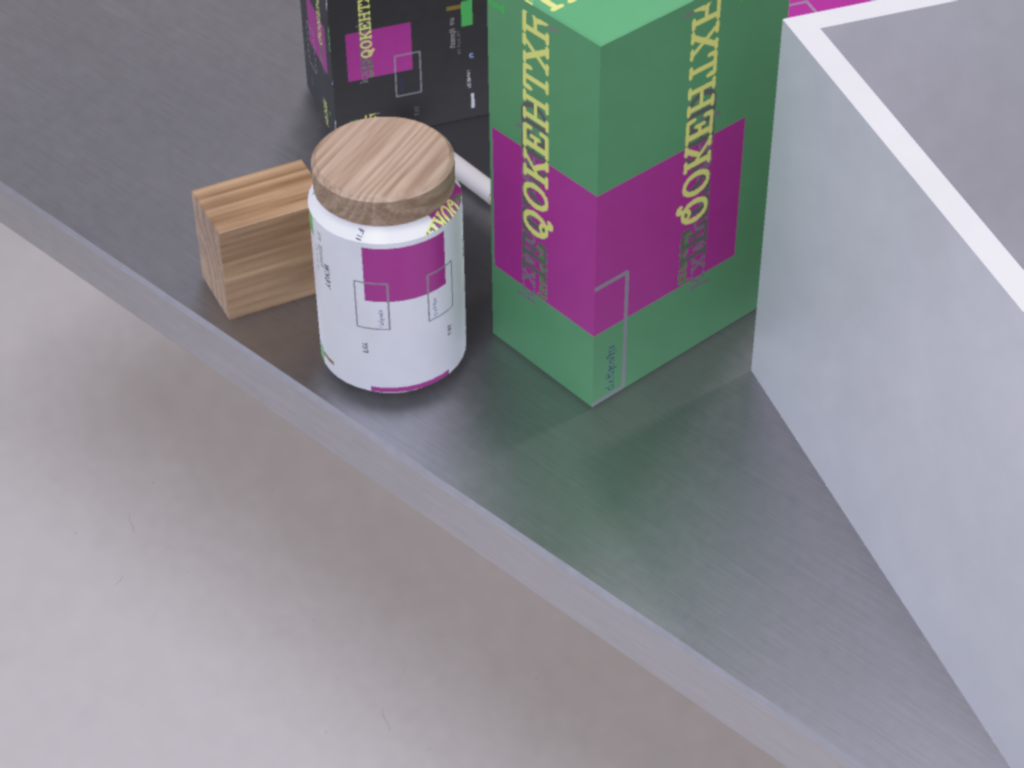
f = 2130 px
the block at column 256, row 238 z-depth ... 89.2 centimetres
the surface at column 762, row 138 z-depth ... 85.1 centimetres
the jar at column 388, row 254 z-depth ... 82.1 centimetres
